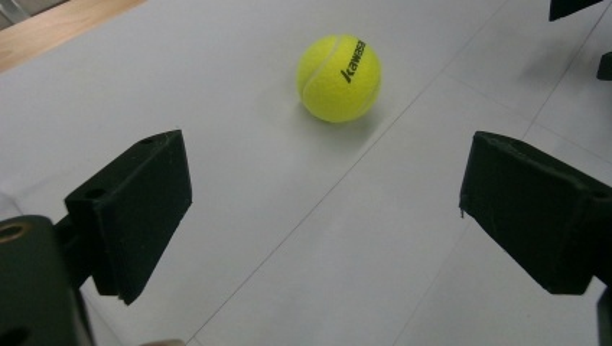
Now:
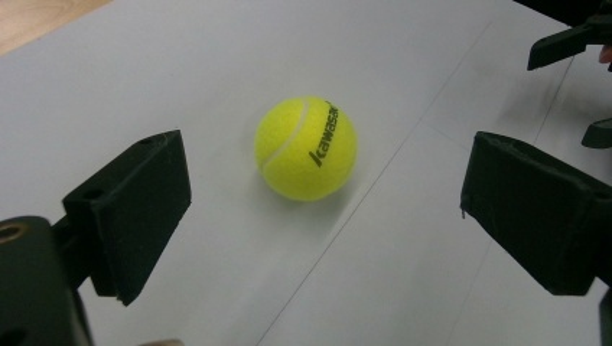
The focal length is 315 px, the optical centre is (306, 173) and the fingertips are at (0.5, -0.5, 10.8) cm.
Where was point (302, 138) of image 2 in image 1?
[335, 60]
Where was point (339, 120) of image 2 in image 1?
[366, 49]
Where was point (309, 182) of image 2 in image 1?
[341, 97]
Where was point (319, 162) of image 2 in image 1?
[349, 79]
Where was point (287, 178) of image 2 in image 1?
[323, 93]
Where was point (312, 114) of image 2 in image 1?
[344, 42]
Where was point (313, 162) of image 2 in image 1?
[344, 78]
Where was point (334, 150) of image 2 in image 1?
[361, 70]
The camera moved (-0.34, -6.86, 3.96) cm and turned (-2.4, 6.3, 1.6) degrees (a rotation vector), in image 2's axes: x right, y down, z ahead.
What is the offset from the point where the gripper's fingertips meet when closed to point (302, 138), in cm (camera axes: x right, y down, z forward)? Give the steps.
Match in image 1: (335, 60)
Lens distortion: small
With the camera's turn undone = (335, 60) rotated by (2.4, -6.3, -1.6) degrees = (297, 45)
Disparity in y = 45 − 138 = -93 px
Pixels from centre = 45 − 173 = -128 px
Depth = (focal length × move down − pixels from centre × move ahead) ÷ disparity = (315 × (-6.86) − (-128) × 3.96) ÷ (-93) = (-2160.9 − (-506.88)) ÷ (-93) = -1654.02 ÷ (-93) = 17.8 cm
Right of the camera = (x − centre x) × depth ÷ focal length = (302 − 306) × 17.8 ÷ 315 = -0.2 cm
Down from the camera = (y − centre y) × depth ÷ focal length = (138 − 173) × 17.8 ÷ 315 = -2.0 cm
From the fingertips = (right, down, depth) − fingertips = (-0.2, -2.0, 17.8) − (0.5, -0.5, 10.8) = (-0.7, -1.5, 7.0) cm
Would closing now pinch that exact spot? no
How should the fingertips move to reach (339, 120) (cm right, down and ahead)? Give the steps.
Match in image 1: (366, 49)
Lens distortion: small
With the camera's turn undone = (366, 49) rotated by (2.4, -6.3, -1.6) degrees = (328, 34)
Disparity in y = 34 − 120 = -86 px
Pixels from centre = 34 − 173 = -139 px
Depth = (focal length × move down − pixels from centre × move ahead) ÷ disparity = (315 × (-6.86) − (-139) × 3.96) ÷ (-86) = (-2160.9 − (-550.44)) ÷ (-86) = -1610.46 ÷ (-86) = 18.7 cm
Right of the camera = (x − centre x) × depth ÷ focal length = (339 − 306) × 18.7 ÷ 315 = 2.0 cm
Down from the camera = (y − centre y) × depth ÷ focal length = (120 − 173) × 18.7 ÷ 315 = -3.1 cm
From the fingertips = (right, down, depth) − fingertips = (2.0, -3.1, 18.7) − (0.5, -0.5, 10.8) = (1.5, -2.6, 7.9) cm
Would closing now pinch that exact spot? no
